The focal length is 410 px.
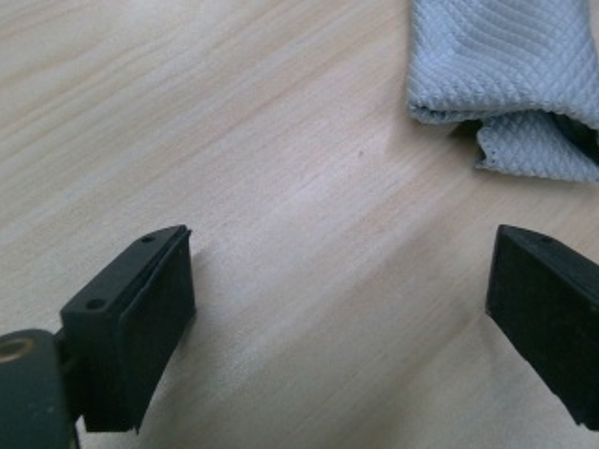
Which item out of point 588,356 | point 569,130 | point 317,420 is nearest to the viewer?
point 588,356

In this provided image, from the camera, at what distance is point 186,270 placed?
3.34 inches

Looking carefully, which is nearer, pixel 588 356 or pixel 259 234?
pixel 588 356

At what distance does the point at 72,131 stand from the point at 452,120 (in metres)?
0.11

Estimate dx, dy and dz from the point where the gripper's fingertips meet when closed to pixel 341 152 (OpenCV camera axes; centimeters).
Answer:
(0.2, -2.9, 0.9)

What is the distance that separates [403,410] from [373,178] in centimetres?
6.3

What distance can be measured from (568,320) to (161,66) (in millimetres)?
126

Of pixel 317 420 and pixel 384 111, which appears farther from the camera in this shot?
pixel 384 111

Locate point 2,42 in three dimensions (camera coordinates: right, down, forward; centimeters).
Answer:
(-9.2, -5.7, 12.5)

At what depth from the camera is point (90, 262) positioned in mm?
106

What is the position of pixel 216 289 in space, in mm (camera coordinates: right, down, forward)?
(-22, 17, 106)

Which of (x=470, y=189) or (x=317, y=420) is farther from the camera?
(x=470, y=189)

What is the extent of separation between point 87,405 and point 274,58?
0.11 m

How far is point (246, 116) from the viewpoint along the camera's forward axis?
124 millimetres

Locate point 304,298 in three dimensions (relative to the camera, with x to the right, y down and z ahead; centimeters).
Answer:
(0.1, 2.0, 10.8)

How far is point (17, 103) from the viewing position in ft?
0.39

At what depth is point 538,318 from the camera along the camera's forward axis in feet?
0.26

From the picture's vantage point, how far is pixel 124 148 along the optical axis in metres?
0.12

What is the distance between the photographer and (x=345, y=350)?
0.341 ft

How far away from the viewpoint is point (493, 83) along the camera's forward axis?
4.18 inches

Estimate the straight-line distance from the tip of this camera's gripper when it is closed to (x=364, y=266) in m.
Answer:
0.009

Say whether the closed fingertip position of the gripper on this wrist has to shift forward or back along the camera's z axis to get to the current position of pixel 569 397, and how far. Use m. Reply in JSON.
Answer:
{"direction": "back", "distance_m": 0.042}

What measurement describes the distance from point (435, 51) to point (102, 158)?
0.11m

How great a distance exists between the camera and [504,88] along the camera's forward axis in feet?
0.34

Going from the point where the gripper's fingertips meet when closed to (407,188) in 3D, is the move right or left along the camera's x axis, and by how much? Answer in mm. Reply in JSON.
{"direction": "right", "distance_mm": 22}

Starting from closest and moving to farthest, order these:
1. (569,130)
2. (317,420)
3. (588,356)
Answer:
(588,356) < (317,420) < (569,130)

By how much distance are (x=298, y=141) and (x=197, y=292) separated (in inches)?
2.09
